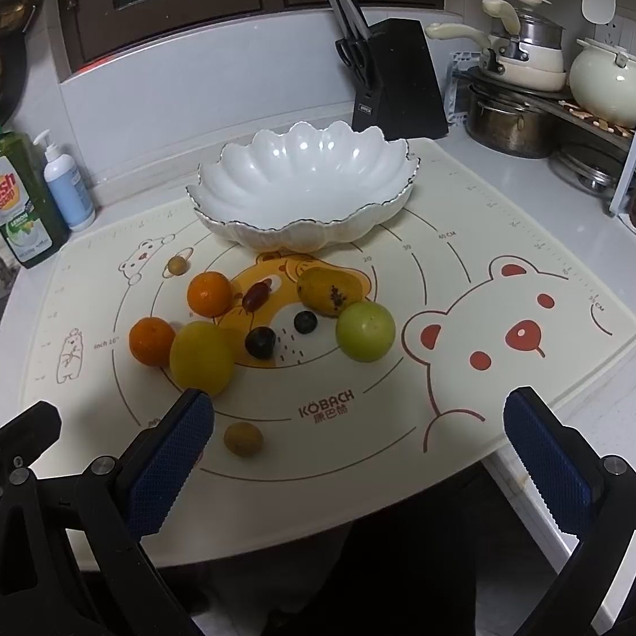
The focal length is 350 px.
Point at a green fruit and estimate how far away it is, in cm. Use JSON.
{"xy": [364, 331], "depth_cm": 27.0}
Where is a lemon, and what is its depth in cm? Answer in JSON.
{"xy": [199, 353], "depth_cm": 24.6}
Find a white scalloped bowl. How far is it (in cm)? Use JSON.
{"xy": [303, 189], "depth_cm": 48.6}
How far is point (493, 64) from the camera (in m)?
0.51
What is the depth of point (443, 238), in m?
0.41
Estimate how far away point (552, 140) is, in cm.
56.4
